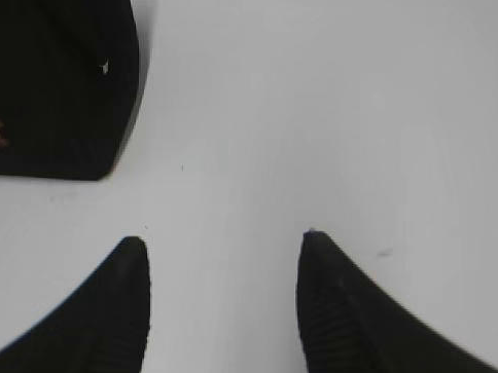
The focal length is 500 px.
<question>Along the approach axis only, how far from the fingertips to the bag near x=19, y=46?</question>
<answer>The bag near x=19, y=46: 21 centimeters.</answer>
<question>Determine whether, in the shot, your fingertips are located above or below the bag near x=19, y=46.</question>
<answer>In the shot, the fingertips are below the bag near x=19, y=46.</answer>
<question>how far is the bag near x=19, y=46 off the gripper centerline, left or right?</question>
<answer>Looks like 12 centimeters left.</answer>
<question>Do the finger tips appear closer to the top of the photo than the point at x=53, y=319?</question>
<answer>Yes.</answer>
